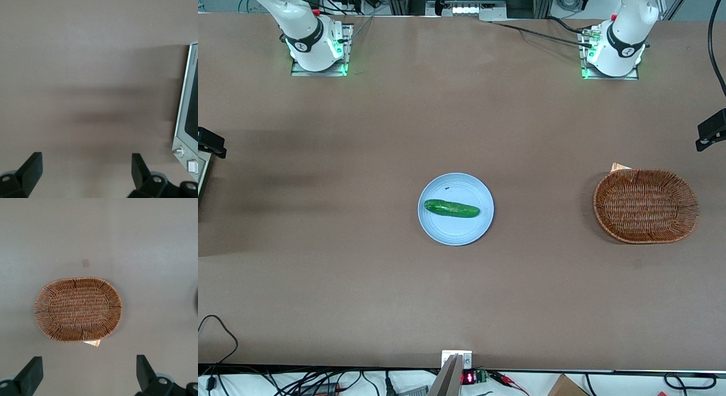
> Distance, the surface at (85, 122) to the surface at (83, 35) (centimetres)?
28.0 centimetres.
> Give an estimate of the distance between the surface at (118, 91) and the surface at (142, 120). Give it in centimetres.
13.4 centimetres.
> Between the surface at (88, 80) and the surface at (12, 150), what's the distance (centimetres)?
37.0 centimetres.
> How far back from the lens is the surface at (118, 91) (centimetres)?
52.5 centimetres.
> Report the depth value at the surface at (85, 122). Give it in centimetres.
54.6 centimetres.
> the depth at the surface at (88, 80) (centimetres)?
51.4 centimetres.
